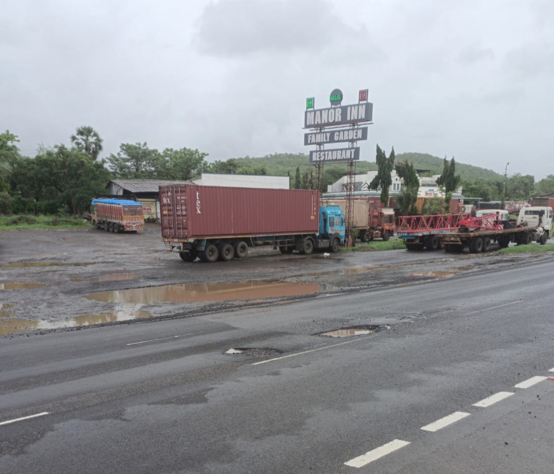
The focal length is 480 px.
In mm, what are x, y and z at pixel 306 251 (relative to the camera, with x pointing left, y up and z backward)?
(-1822, -922, -30258)

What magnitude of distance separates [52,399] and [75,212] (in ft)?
164

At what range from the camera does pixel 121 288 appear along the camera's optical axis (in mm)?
16513

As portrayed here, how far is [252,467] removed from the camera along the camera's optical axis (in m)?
4.12

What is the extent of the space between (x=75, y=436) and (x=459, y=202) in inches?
3115

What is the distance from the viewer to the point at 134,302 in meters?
13.8

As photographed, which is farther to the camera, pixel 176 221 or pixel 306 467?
pixel 176 221

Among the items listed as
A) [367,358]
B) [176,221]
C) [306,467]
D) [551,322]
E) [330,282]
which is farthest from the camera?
[176,221]

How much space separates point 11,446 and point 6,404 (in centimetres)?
134

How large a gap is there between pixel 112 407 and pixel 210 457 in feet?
6.02

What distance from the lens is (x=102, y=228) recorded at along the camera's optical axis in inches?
1859

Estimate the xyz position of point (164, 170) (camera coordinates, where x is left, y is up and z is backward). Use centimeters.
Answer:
(1663, 982, -7136)

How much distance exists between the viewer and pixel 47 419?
17.3 ft

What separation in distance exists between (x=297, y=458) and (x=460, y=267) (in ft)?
65.1

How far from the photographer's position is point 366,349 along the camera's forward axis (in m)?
8.06

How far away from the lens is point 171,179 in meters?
70.6

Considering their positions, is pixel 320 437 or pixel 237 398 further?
pixel 237 398

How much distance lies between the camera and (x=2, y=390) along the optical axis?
6324 mm

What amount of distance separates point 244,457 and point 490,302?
9.95 m

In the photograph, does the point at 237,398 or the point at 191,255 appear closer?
the point at 237,398

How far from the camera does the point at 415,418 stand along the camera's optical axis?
201 inches

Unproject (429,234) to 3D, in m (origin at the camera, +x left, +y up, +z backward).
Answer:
(-9.91, 0.16, -31.31)

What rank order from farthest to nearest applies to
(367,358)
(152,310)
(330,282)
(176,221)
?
(176,221) → (330,282) → (152,310) → (367,358)
